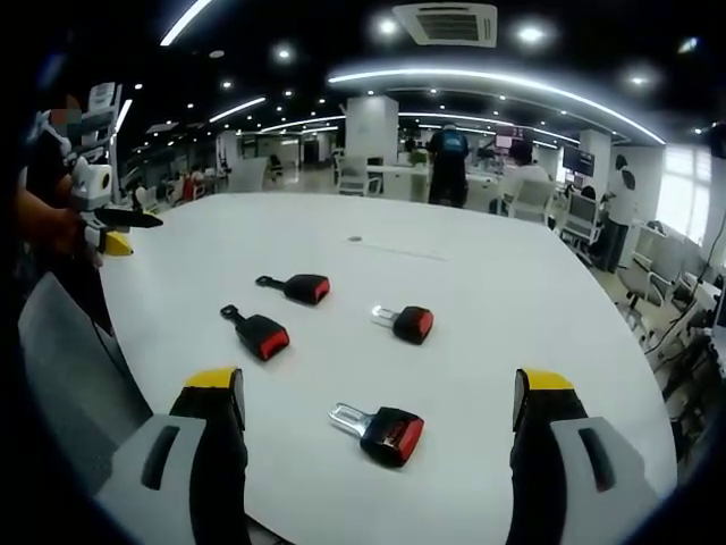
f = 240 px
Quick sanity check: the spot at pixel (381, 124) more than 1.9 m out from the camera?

yes

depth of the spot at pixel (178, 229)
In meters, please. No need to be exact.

roughly 0.88 m

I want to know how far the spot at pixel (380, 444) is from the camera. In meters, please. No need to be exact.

roughly 0.16 m

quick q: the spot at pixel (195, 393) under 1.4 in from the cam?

no

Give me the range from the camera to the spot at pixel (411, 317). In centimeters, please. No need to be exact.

roughly 32 cm

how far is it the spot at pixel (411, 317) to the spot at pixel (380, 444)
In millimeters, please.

roughly 182 mm

